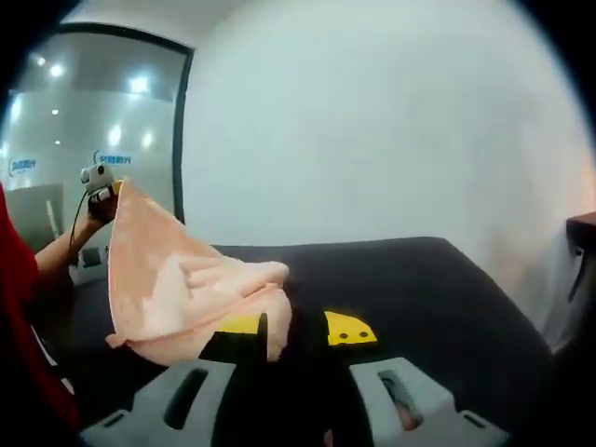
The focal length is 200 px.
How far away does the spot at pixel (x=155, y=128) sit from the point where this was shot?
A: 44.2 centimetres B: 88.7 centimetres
B
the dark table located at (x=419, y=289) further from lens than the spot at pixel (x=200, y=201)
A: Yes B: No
B
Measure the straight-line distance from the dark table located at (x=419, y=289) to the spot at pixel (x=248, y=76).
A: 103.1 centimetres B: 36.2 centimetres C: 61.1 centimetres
A
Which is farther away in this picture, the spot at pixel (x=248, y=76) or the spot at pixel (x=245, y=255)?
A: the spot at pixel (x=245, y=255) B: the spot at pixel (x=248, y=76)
B
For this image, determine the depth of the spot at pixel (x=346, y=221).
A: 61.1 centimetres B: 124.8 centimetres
A
